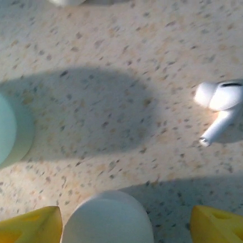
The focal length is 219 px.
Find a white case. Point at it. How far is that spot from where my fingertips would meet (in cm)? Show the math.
Where the fingertips would meet: at (125, 217), depth ~ 9.3 cm
White case: at (107, 234), depth ~ 8.8 cm
Ahead = object depth - fingertip depth = 8.8 - 9.3 = -0.5 cm
Right of the fingertips ~ -0.7 cm
Down from the fingertips ~ 0.5 cm
Straight-line distance = sqrt(ahead**2 + right**2 + down**2) = sqrt((-0.5)**2 + (-0.7)**2 + 0.5**2) = 1.0 cm
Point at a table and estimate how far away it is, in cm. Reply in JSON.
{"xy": [127, 45], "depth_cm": 11.5}
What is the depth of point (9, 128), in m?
0.09
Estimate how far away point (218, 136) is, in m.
0.11
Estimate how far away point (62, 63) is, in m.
0.12
